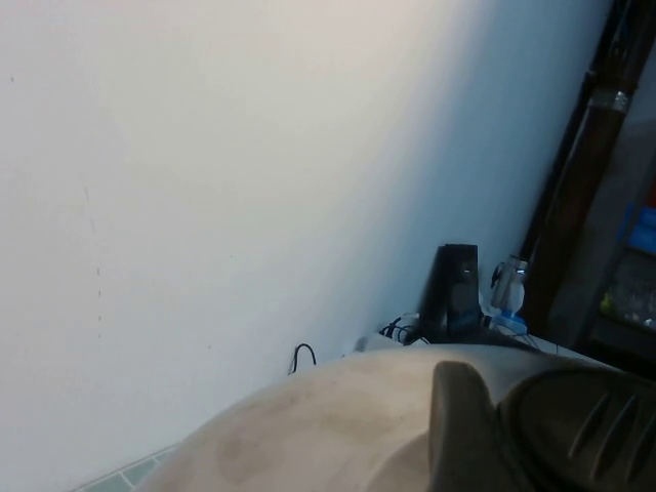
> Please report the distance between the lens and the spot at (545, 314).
Along the camera's viewing axis, the spot at (545, 314) is 96.6 in out.
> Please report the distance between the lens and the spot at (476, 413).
Along the camera's viewing axis, the spot at (476, 413) is 3.5 in out.
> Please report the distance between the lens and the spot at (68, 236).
Along the camera's viewing axis, the spot at (68, 236) is 17.8 in out.
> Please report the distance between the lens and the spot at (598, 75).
Along the camera's viewing axis, the spot at (598, 75) is 87.1 in out.
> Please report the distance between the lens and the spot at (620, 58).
Along the camera's viewing axis, the spot at (620, 58) is 84.8 in out.
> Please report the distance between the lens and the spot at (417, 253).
Along the camera's viewing axis, the spot at (417, 253) is 47.6 in out.
